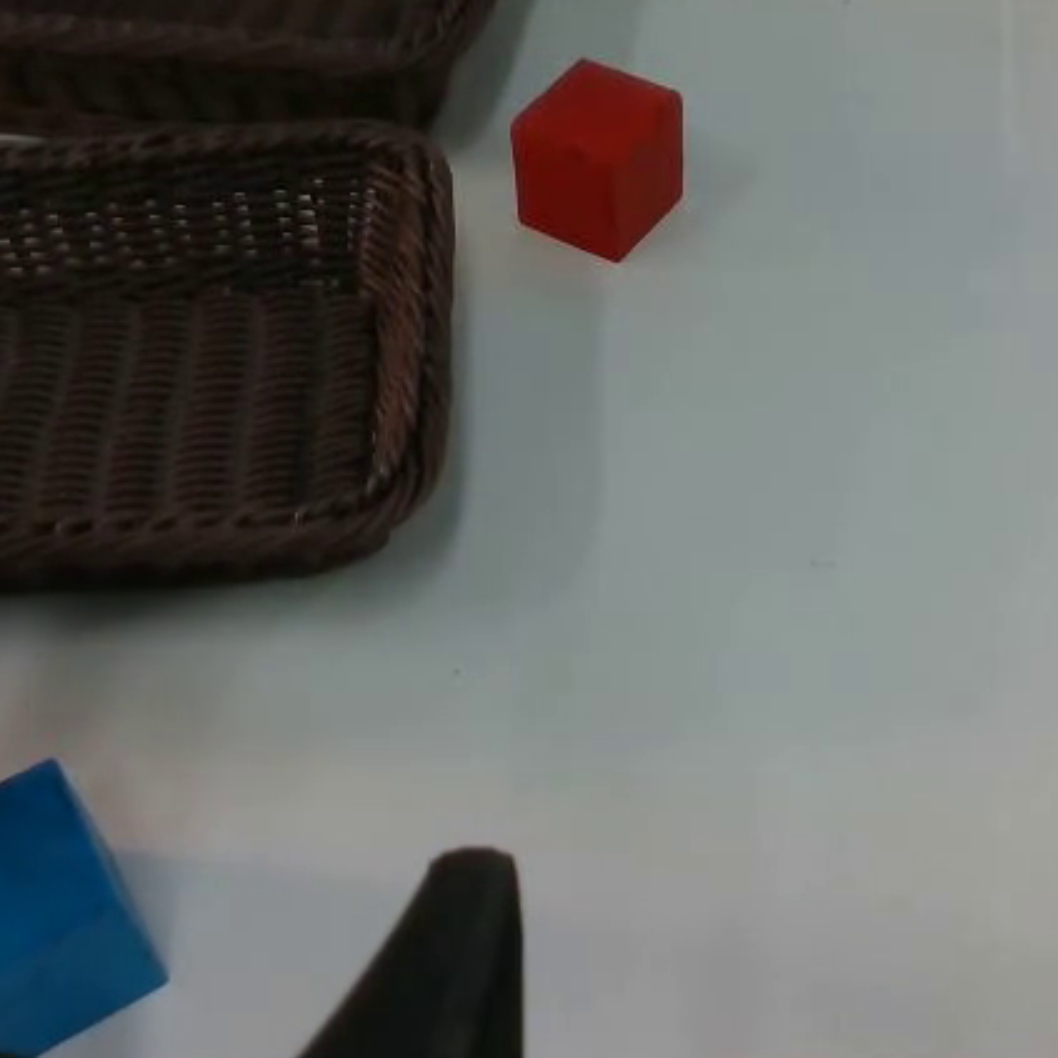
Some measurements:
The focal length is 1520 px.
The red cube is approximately 7.4 cm in width.
